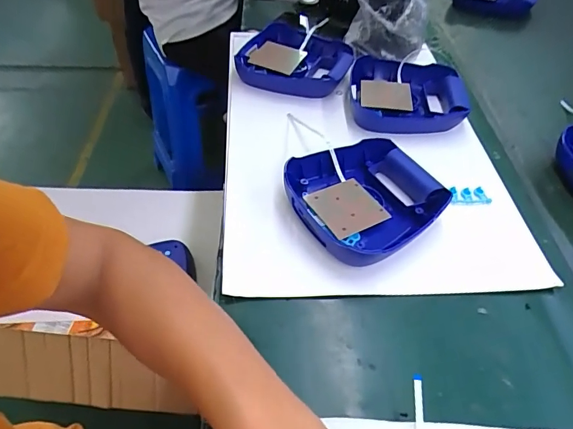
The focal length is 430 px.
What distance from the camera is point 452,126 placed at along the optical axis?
651 millimetres

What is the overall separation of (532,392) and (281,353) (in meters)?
0.24

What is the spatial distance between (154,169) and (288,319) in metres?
1.27

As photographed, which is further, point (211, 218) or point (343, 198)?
point (211, 218)

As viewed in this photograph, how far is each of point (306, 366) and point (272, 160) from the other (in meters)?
0.49

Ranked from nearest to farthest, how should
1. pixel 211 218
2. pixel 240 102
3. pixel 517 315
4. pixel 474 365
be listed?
pixel 474 365 < pixel 517 315 < pixel 240 102 < pixel 211 218

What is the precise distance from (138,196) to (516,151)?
2.927ft

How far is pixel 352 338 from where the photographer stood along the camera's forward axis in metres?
0.43

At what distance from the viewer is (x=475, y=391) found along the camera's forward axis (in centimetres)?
40.1

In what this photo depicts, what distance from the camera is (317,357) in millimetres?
416

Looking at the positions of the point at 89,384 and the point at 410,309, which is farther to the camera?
the point at 89,384

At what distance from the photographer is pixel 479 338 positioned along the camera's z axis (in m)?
0.43

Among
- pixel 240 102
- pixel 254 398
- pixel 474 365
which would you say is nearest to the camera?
pixel 254 398

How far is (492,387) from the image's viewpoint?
0.40 meters

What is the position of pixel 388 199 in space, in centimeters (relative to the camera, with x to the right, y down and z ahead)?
(12.9, -1.8, 54.2)

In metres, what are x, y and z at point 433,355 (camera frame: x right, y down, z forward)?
(0.144, 0.139, 0.421)

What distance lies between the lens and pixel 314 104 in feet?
2.33

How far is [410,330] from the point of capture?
439mm

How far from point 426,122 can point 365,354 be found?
38.3 centimetres

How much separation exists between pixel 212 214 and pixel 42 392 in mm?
539

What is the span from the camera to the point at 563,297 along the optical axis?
0.47 m

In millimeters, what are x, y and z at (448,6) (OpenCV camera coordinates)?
(396, -508, 1046)

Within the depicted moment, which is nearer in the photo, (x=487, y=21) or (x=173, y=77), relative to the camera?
(x=487, y=21)
